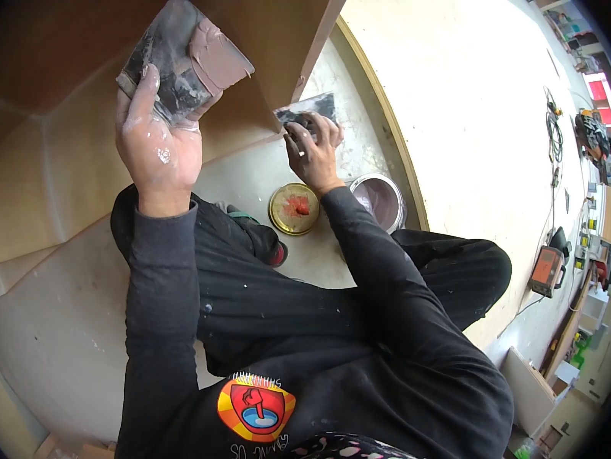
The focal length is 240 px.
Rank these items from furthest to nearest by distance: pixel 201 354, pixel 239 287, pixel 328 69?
pixel 328 69 > pixel 201 354 > pixel 239 287

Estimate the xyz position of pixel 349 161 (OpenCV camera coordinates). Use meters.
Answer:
(0.143, -0.214, 0.723)

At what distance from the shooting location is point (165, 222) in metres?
0.193

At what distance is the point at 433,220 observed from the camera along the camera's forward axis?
715 mm

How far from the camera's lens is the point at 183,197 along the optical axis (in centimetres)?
20.4

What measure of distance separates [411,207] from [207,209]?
67.2cm

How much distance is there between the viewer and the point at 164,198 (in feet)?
0.591

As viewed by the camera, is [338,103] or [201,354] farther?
[338,103]

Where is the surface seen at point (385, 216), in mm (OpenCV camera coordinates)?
(222, -34, 627)

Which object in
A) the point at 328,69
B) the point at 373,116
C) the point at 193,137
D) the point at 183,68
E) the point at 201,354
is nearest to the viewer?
the point at 183,68

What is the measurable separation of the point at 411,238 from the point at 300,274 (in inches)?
13.85

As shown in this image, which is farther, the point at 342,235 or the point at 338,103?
the point at 338,103

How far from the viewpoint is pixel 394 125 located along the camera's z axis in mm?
669

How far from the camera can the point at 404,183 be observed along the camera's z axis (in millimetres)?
754

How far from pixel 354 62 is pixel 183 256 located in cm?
81.5

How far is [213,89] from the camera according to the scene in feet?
0.511

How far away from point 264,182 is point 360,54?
1.814 ft

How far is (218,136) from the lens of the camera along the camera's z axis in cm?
59.4

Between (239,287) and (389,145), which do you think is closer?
(239,287)

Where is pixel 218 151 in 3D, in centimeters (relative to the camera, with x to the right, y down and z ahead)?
(-24.6, -22.5, 62.0)

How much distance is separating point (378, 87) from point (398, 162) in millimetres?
260

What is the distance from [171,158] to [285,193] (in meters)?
0.533

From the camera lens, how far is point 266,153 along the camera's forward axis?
0.681 m
